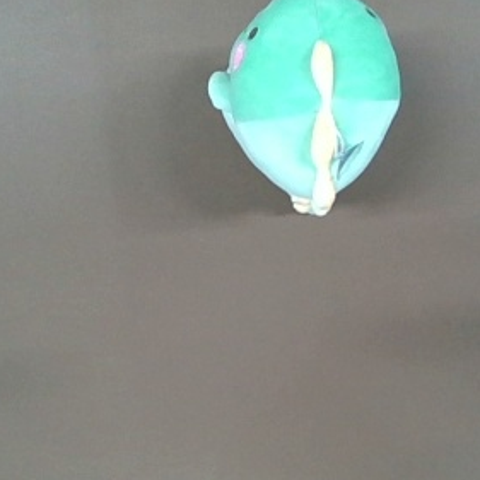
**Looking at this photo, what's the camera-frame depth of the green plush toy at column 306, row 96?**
36.7cm

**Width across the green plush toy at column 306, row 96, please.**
10.4cm

